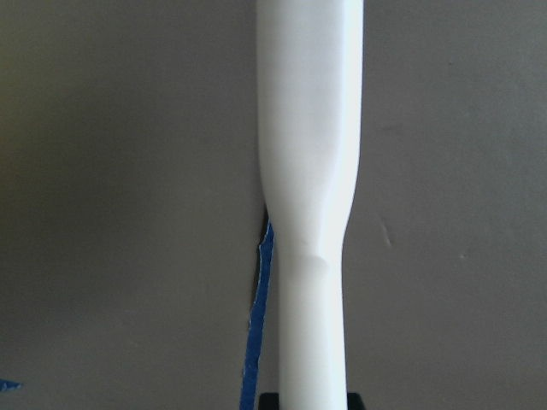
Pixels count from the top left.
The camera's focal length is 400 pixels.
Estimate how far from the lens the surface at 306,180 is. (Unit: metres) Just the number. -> 0.116
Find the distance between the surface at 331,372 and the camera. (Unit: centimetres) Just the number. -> 11.1
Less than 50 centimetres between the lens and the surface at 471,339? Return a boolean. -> True
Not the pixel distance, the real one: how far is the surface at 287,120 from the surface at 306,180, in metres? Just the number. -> 0.019
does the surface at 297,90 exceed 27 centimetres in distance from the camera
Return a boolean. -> False
